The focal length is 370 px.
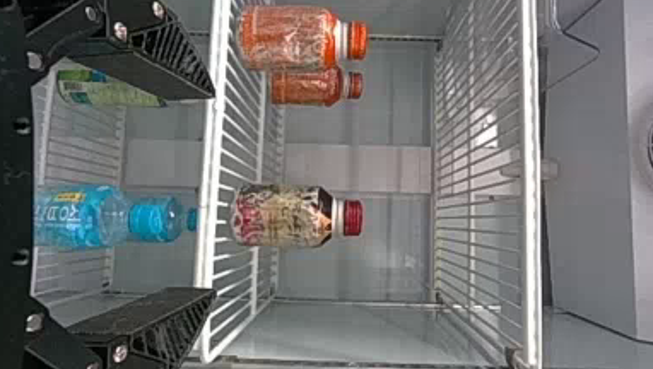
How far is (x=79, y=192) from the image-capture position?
37.4cm

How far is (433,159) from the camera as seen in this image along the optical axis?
647 millimetres

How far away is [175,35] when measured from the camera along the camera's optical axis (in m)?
0.16

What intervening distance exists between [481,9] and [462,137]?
0.19m

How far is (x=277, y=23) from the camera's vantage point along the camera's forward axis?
368 mm

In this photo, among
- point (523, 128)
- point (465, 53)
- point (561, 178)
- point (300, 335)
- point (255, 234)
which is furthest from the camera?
point (561, 178)

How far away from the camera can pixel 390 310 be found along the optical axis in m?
0.58

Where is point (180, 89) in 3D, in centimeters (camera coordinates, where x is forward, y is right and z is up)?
(18.4, -7.1, 4.6)

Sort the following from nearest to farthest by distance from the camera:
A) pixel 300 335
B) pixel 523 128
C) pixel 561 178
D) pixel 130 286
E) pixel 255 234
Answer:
pixel 523 128 → pixel 255 234 → pixel 300 335 → pixel 561 178 → pixel 130 286

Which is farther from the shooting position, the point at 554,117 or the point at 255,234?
the point at 554,117

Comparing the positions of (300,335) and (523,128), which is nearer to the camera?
(523,128)

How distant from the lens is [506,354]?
34.1cm

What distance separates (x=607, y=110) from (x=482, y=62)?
208 mm

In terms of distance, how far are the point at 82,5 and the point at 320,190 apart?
0.28m

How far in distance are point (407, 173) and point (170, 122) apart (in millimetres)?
439

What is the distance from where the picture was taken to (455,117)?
544 mm

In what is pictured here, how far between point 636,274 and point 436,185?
29.8 cm

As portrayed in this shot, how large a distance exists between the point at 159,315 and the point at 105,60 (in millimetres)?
100

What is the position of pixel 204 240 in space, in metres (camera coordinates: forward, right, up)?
(0.321, -0.104, -0.047)

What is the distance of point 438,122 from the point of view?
25.35 inches

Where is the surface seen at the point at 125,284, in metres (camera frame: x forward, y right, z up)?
(0.654, -0.347, -0.174)

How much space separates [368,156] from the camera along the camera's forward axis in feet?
2.17

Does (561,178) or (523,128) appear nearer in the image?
(523,128)
